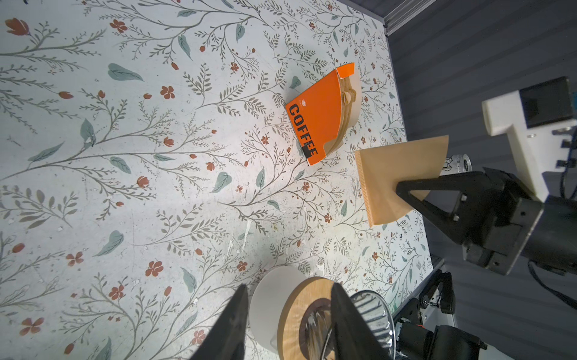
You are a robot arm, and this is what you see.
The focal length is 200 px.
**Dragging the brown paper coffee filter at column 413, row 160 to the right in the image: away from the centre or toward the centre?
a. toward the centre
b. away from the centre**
b. away from the centre

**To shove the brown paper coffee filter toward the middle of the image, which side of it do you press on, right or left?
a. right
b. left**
a. right

